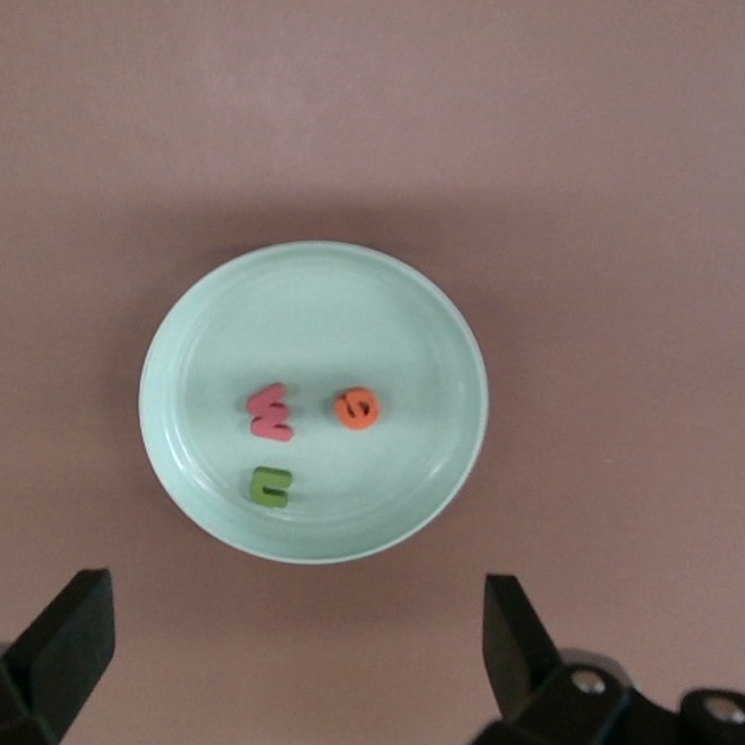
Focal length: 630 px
Please say distance from gripper finger tip until the round pale mint-green plate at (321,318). Report lengths in mm. No need to be exact. Digits only.
219
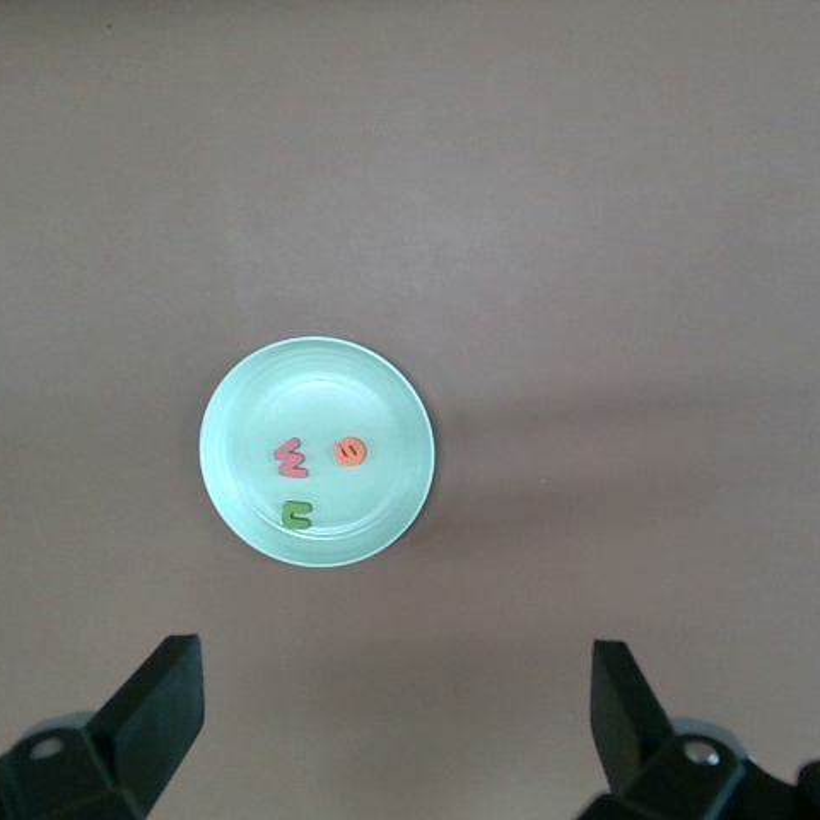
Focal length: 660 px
Please say distance from gripper finger tip until the blue plate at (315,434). Report lengths in mm. No need to be exact. Digits only.
430
